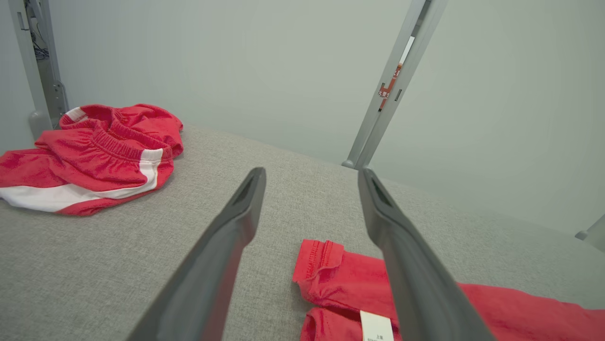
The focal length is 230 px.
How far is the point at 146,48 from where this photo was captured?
2.142 feet

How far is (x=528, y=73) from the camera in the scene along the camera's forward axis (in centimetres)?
59.6

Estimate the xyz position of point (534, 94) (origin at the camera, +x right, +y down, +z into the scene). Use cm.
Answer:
(65.0, -19.5, 61.7)

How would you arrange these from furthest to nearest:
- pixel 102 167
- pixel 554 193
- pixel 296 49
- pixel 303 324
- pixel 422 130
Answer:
pixel 554 193
pixel 422 130
pixel 296 49
pixel 102 167
pixel 303 324

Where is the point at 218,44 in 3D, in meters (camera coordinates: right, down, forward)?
(-0.233, -0.331, 0.634)

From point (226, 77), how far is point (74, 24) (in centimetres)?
46.8

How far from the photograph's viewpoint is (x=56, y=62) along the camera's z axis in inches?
26.75

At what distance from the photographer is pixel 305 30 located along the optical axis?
600 mm

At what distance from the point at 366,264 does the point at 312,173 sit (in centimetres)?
18.3

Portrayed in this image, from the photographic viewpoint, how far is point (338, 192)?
0.350 metres

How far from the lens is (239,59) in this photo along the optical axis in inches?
25.53

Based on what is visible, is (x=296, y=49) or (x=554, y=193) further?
(x=554, y=193)

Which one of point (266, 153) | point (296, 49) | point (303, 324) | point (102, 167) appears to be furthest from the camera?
point (296, 49)

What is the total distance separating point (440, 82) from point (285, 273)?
2.172 feet

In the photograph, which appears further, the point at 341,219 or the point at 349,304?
the point at 341,219

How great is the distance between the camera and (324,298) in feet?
0.586

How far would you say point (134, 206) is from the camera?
0.778ft

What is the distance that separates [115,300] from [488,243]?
45.9cm

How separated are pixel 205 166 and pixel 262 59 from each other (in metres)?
0.438

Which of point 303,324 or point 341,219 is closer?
point 303,324

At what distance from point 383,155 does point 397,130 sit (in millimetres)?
91

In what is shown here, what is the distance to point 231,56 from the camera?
646mm

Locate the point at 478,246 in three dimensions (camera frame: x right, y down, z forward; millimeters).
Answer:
(258, 120, 330)
